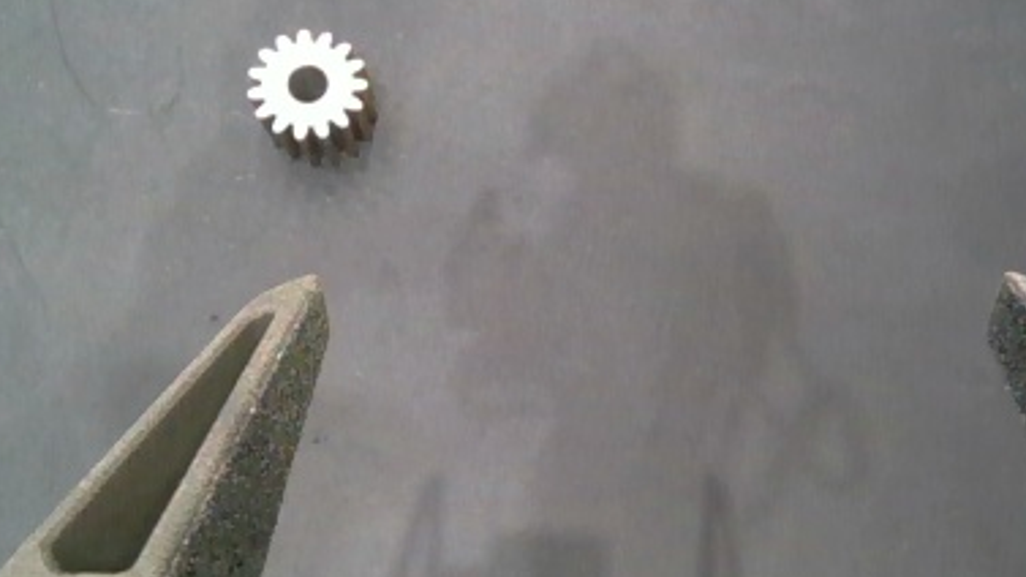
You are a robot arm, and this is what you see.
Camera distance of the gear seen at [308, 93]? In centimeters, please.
Around 32.7cm.
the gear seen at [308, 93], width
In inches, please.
Roughly 1.6in.
